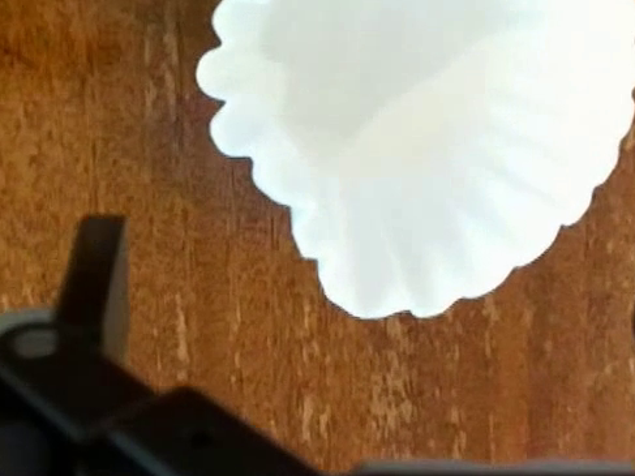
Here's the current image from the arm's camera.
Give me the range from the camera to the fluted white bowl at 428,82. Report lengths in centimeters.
roughly 33.7 cm
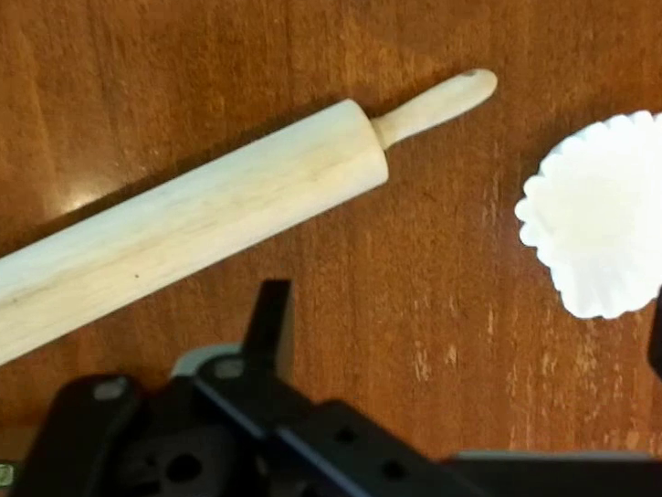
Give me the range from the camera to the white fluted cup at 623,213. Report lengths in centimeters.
roughly 48.6 cm
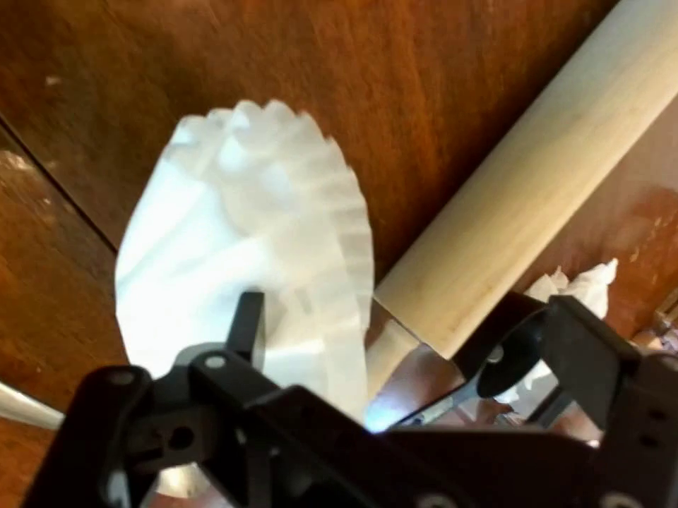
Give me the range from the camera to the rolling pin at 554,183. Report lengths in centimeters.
roughly 28.4 cm
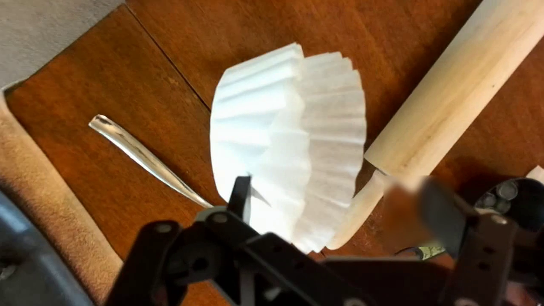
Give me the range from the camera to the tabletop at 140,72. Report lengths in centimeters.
roughly 28.0 cm
